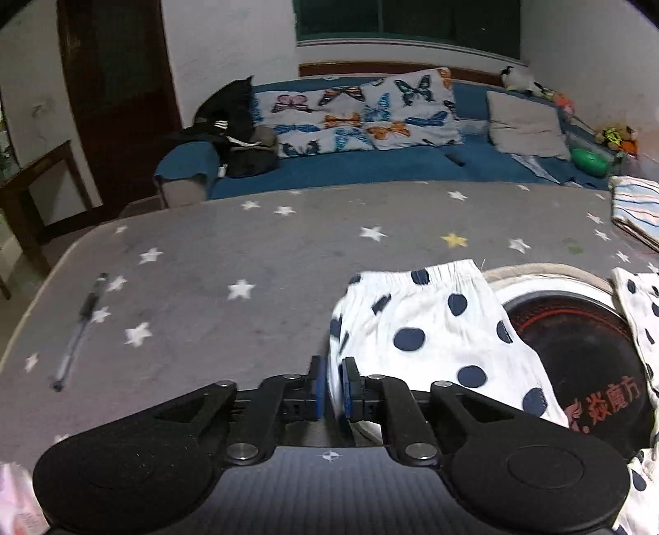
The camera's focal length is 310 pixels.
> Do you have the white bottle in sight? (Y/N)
N
